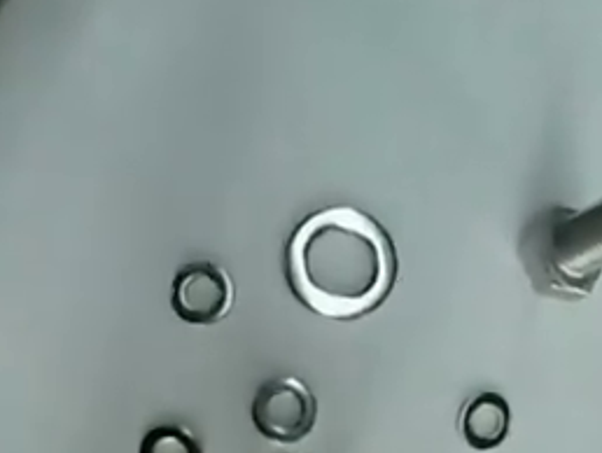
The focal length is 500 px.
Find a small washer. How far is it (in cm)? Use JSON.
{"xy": [281, 386], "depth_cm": 14.5}
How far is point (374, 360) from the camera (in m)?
0.147
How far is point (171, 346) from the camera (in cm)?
14.7
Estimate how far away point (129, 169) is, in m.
0.158
